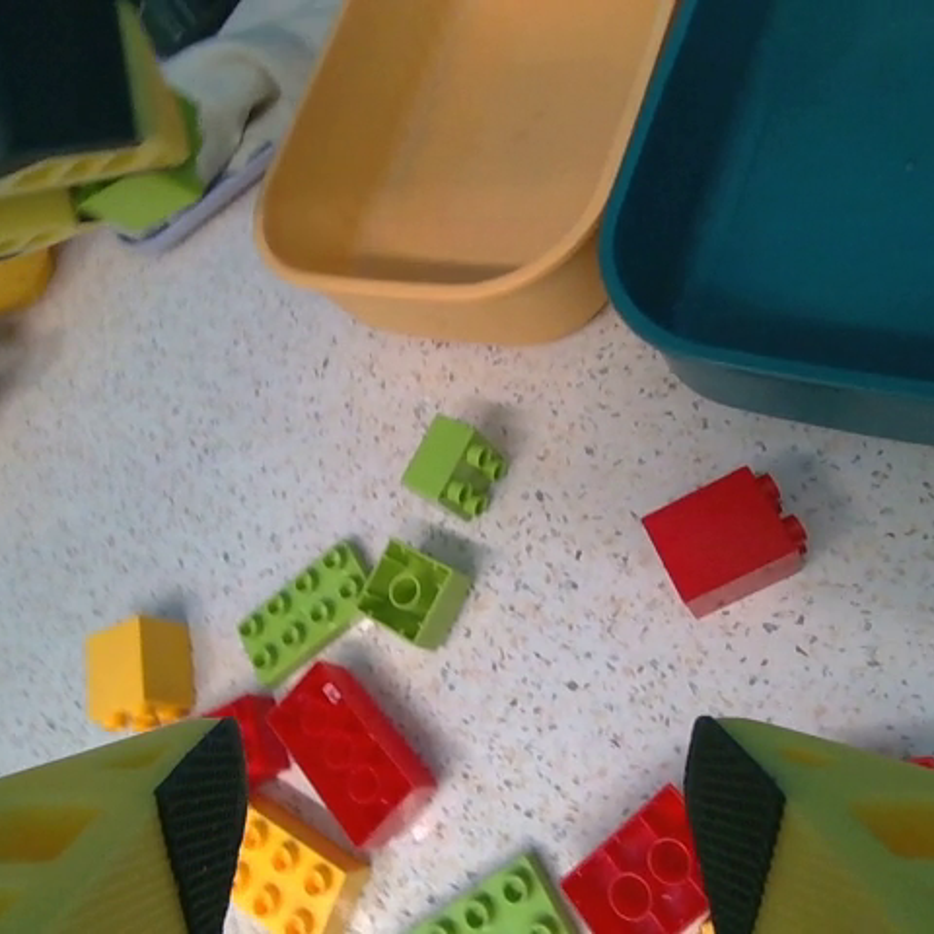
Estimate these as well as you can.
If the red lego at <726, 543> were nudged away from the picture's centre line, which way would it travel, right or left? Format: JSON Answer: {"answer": "right"}
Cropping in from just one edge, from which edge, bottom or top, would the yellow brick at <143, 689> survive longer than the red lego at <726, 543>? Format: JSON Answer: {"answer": "top"}
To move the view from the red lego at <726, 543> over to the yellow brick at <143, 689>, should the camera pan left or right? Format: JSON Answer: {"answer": "left"}
